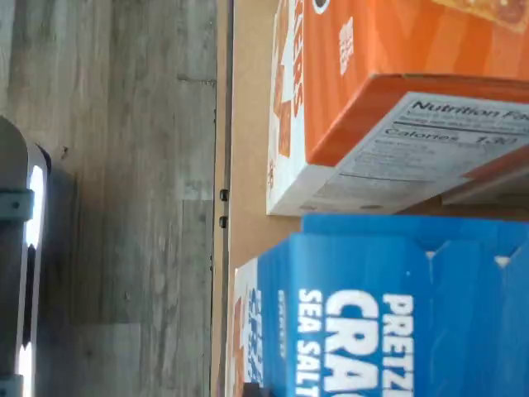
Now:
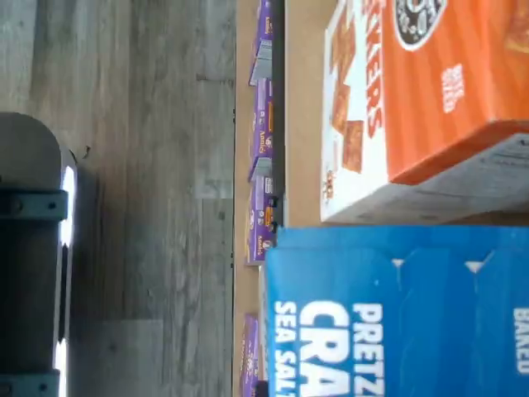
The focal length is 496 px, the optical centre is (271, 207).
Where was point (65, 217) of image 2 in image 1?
[31, 217]
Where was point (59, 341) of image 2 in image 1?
[23, 346]
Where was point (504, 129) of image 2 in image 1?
[392, 87]
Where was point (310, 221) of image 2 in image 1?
[255, 214]
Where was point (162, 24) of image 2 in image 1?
[143, 23]
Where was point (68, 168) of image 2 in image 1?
[35, 167]
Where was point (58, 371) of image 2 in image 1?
[20, 377]
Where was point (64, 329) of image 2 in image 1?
[29, 333]
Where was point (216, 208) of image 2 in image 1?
[197, 210]
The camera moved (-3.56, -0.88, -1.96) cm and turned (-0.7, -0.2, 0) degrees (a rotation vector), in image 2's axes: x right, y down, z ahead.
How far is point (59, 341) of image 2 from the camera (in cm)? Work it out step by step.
In image 1: (23, 346)
Lens distortion: small
Without the rotation = (23, 346) rotated by (0.7, 0.2, 0) degrees = (26, 339)
Disparity in x = 26 - 59 = -33 px
Pixels from centre = 26 - 271 = -245 px
Depth = (focal length × move right - pixels from centre × move ahead) / disparity = (496 × (-3.56) - (-245) × (-1.96)) / (-33) = (-1765.76 - 480.2) / (-33) = -2245.96 / (-33) = 68.1 cm
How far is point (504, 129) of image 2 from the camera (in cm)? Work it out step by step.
In image 1: (392, 87)
Lens distortion: small
Without the rotation = (392, 87) rotated by (0.7, 0.2, 0) degrees = (394, 80)
Disparity in x = 394 - 504 = -110 px
Pixels from centre = 394 - 271 = 123 px
Depth = (focal length × move right - pixels from centre × move ahead) / disparity = (496 × (-3.56) - 123 × (-1.96)) / (-110) = (-1765.76 - (-241.08)) / (-110) = -1524.68 / (-110) = 13.9 cm
